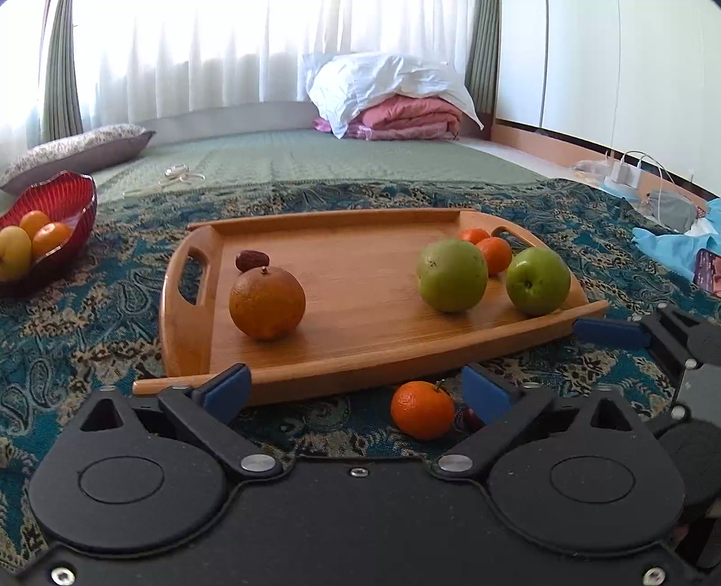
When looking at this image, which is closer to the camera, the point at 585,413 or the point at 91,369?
the point at 585,413

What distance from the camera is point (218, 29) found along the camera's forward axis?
1138mm

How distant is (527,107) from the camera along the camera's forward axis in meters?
1.303

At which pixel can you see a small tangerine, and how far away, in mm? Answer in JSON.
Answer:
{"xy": [422, 409], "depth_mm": 165}

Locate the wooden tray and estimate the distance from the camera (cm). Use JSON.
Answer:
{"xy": [361, 289], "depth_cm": 29.1}

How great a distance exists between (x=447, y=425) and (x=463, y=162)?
95.5 cm

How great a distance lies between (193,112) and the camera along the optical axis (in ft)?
4.388

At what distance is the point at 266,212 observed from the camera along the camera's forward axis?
0.459 metres

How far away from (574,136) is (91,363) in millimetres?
1577

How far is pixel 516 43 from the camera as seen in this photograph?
1.224 m

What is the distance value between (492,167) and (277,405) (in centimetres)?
95.3

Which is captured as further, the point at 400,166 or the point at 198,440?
the point at 400,166

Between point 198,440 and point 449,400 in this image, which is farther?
point 449,400

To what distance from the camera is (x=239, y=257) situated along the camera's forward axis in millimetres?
293

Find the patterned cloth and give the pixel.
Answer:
(68,343)

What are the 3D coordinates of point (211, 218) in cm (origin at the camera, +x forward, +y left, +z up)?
(43.5, 20.7, 9.2)

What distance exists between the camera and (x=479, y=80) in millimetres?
1525

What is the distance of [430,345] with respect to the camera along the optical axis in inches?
8.05

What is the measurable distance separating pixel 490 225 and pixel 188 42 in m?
1.612

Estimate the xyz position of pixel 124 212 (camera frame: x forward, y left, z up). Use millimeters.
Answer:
(472, 407, 125)
